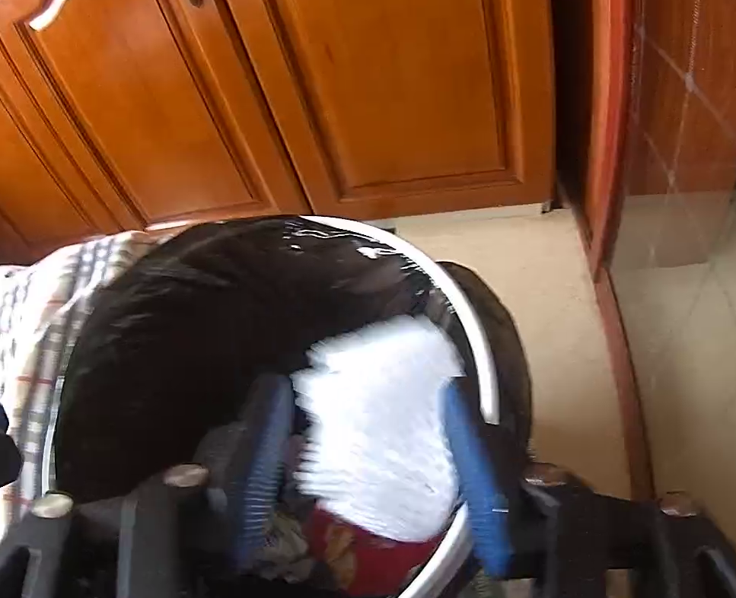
What's the length of the vector from the surface at (429,12) to the surface at (393,28)? I need it in centimeters. Use a full sentence.
Measured in 3D, the distance from the surface at (429,12) to the surface at (393,28) is 5.7 cm.
How far back from the lens is the surface at (429,12)? I need it in centimeters. Use a full sentence.
The distance from the camera to the surface at (429,12) is 55.3 cm.
I want the one farther from the camera, the surface at (600,98) or the surface at (154,116). Use a full sentence.
As for the surface at (600,98) and the surface at (154,116), the farther away is the surface at (154,116).
What's the camera depth reading for the surface at (393,28)? I need it in centimeters. Use a full sentence.
The camera is separated from the surface at (393,28) by 57.8 cm.
Which of the two, the surface at (241,456) or the surface at (533,345), is further from the camera? Use a full sentence.
Comparing how far the surface at (241,456) and the surface at (533,345) are from the camera, the farther is the surface at (533,345).
What's the distance from my viewpoint to the surface at (79,469)? I need it in centimeters. Tell me briefly.
The surface at (79,469) is at a depth of 17.4 cm.
What is the true 3D distance from the surface at (79,469) to the surface at (154,116)? I need it in centimeters. Use a full sentence.
The vector from the surface at (79,469) to the surface at (154,116) has a length of 70.1 cm.
distance the surface at (533,345) and the surface at (600,98)
I need it in centimeters. Use a full sentence.
distance from the surface at (533,345) to the surface at (600,98) is roughly 38.5 cm
